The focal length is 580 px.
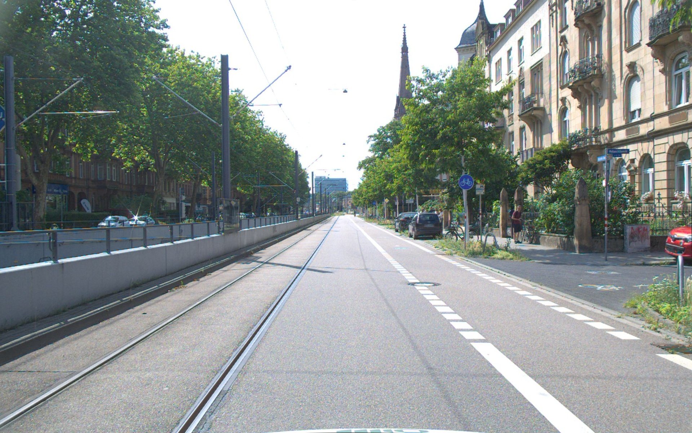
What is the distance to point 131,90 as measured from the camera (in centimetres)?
3683

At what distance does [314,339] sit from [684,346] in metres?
4.43

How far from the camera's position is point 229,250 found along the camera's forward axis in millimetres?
21089

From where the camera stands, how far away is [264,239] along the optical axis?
99.8ft

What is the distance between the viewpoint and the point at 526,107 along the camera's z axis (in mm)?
43588

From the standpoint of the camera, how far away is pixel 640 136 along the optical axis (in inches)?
1107

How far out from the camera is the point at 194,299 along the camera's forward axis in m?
10.7

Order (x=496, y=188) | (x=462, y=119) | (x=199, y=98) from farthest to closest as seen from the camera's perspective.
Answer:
(x=199, y=98) > (x=496, y=188) > (x=462, y=119)

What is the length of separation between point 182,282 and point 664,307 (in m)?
9.44

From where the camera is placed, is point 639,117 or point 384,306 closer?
point 384,306

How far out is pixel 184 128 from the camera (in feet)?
183

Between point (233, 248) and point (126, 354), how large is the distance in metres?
15.6

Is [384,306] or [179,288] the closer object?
[384,306]

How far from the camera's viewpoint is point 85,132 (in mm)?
37195

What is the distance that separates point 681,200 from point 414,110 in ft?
39.1

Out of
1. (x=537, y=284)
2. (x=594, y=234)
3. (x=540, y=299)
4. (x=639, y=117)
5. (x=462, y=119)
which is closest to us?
(x=540, y=299)

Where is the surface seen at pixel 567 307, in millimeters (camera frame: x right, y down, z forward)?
(3608, 1507, 9721)

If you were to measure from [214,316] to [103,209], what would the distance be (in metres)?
73.3

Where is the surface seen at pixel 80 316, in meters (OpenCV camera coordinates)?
(-3.80, 1.39, 8.16)

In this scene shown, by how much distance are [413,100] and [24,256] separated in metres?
16.4

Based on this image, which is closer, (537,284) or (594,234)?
(537,284)

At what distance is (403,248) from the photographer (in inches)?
1014

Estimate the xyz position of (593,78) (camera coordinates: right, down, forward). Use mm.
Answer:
(13360, -7056, 32169)
